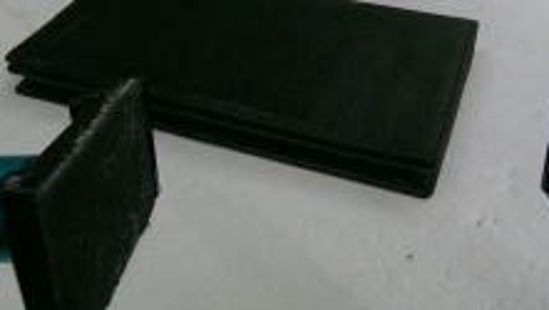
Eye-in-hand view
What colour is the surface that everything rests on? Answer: The surface is white or light grey.
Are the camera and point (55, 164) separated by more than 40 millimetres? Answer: yep
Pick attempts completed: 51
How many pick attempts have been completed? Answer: 51 pick attempts have been completed.
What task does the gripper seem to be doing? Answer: Reaching to pick something up
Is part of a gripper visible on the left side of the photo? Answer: Yes, part of a gripper is visible on the left side.
